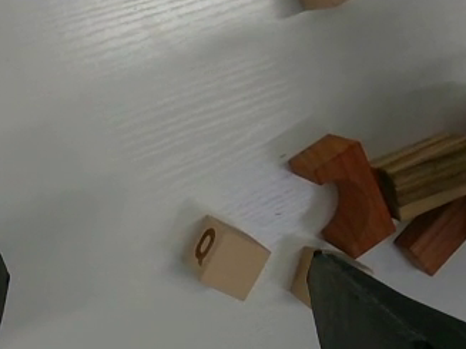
Prompt: If you tore the picture into two strips with a vertical tear separating the light tan wooden block at (225,258) from the reddish-brown arch block at (362,224), which strip would the light tan wooden block at (225,258) be on, the right or left strip?
Response: left

Prompt: From the camera's view, which side of the reddish-brown arch block at (362,224) faces away from the light tan wooden block at (225,258), left or right, so a sideways reach there won't hit the light tan wooden block at (225,258)?
Response: right

